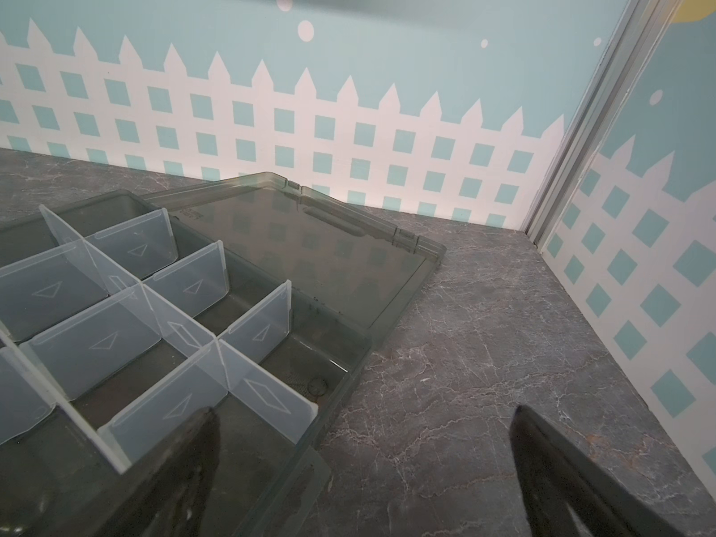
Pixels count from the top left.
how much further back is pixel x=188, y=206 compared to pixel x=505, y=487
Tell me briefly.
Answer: Pixel x=188, y=206 sits 15.5 cm further back.
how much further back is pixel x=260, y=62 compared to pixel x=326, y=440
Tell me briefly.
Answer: Pixel x=260, y=62 sits 20.0 cm further back.
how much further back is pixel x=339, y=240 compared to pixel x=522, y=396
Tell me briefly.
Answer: Pixel x=339, y=240 sits 12.7 cm further back.
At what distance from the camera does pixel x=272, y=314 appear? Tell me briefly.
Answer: Pixel x=272, y=314 sits about 21.7 cm away.
